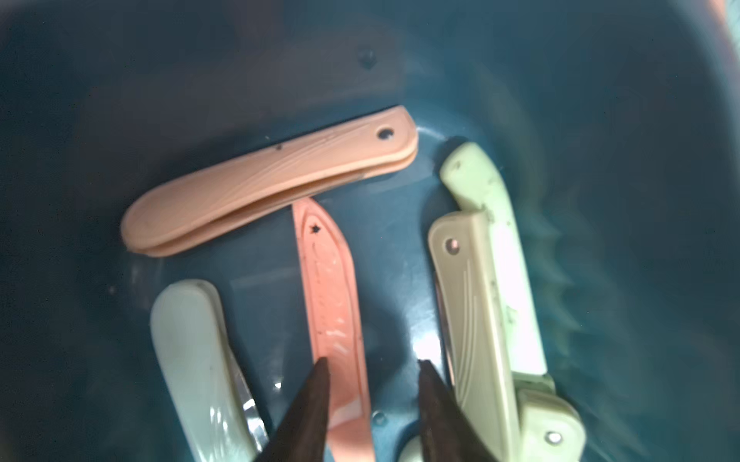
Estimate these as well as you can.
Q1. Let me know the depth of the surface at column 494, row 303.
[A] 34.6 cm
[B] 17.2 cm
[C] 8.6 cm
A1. C

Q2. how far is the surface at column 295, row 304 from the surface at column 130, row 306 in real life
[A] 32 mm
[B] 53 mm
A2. B

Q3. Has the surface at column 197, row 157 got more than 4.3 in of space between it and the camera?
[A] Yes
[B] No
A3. B

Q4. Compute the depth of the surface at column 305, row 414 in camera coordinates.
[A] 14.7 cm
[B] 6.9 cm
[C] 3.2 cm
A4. B

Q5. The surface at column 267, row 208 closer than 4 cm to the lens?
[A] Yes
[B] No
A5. B

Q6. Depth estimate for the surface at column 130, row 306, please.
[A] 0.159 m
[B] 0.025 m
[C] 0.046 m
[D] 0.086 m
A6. D

